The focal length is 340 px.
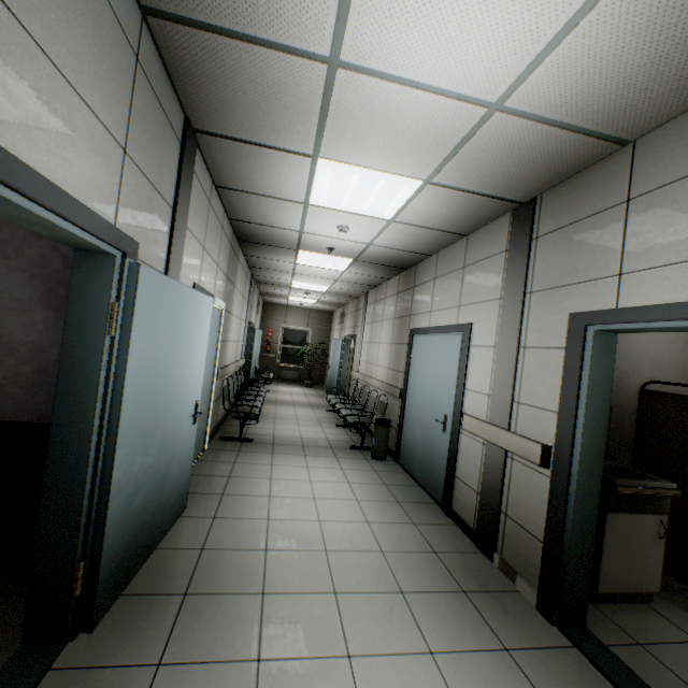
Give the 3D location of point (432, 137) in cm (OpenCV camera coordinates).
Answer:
(63, -147, 244)

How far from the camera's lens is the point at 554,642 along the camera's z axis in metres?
2.23

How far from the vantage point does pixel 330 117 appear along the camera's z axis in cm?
237

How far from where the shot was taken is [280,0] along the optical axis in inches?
62.9

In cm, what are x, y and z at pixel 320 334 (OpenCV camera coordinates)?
(-101, -40, 1496)

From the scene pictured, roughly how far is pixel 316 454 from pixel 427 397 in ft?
6.67

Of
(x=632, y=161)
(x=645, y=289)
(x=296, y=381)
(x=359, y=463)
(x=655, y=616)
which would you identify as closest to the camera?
(x=645, y=289)

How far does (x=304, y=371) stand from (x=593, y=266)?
1300 centimetres

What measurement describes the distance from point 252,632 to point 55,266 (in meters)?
2.76

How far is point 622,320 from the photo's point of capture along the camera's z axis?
84.6 inches

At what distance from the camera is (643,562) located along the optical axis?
8.87ft

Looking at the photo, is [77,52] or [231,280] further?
[231,280]

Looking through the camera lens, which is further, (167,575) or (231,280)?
(231,280)

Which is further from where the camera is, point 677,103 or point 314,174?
point 314,174

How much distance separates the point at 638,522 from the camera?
2693mm

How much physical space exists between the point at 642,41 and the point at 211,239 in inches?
145

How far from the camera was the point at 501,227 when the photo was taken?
3.58 m

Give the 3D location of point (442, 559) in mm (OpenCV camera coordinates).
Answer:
(861, 1886, 3010)

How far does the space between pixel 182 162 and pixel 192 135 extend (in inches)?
12.7

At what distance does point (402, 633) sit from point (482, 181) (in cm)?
340

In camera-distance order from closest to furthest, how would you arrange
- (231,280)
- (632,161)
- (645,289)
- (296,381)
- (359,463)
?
(645,289), (632,161), (359,463), (231,280), (296,381)

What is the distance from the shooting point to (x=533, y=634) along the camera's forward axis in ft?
7.46

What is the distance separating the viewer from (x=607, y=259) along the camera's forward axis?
2.33 meters
